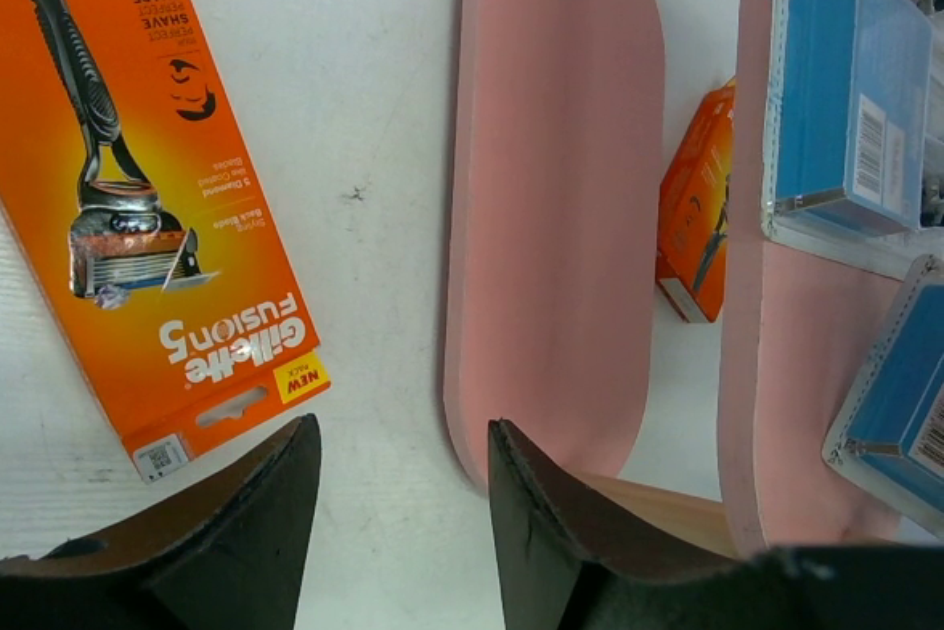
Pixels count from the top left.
Held up as a printed transparency and seen from its reverse side, which side of the orange pack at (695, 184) would the orange Gillette blister card at (79, 76) be on, right or left?
Answer:
Right
After mirroring the image top-to-bottom, on which side of the gripper, left or right, would the orange Gillette blister card at (79, 76) sit?
Answer:
Left
Moving straight at a fixed speed, which of the orange Gillette blister card at (79, 76) or the orange pack would take the camera fewer seconds to touch?
Answer:
The orange Gillette blister card
If the orange Gillette blister card at (79, 76) were put where the orange pack is and the orange pack where the orange Gillette blister card at (79, 76) is, would the orange pack be moving toward the camera?
Answer:
Yes
